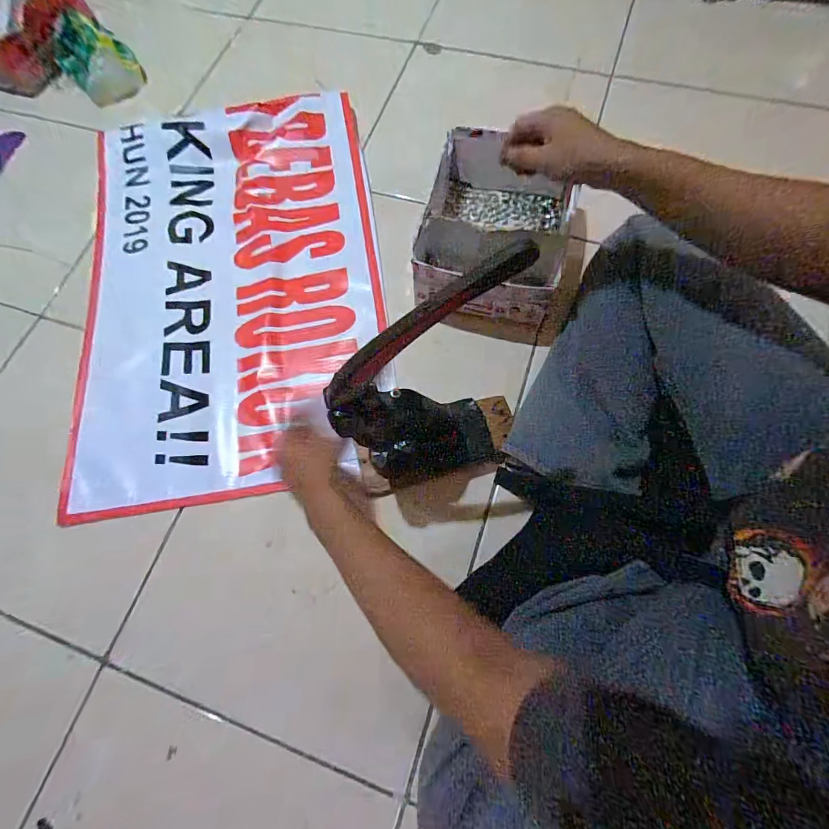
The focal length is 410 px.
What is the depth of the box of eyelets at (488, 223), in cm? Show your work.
Edges: (504, 132), (462, 313)
Real size: about 28.4 cm
Size in pixels = sqrt((504 - 462)^2 + (313 - 132)^2) = 186 px
Depth = focal length * real size / size in pixels = 410 * 28.4 / 186 = 62.6 cm
